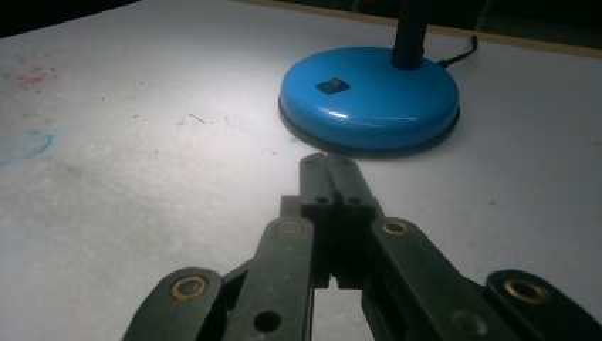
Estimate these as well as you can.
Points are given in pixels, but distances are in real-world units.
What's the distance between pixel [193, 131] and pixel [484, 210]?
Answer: 203mm
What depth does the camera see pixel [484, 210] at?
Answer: 169mm
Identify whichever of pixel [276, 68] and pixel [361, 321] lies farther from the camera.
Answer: Pixel [276, 68]
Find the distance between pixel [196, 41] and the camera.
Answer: 386mm
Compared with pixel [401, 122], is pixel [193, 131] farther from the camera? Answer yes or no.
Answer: Yes
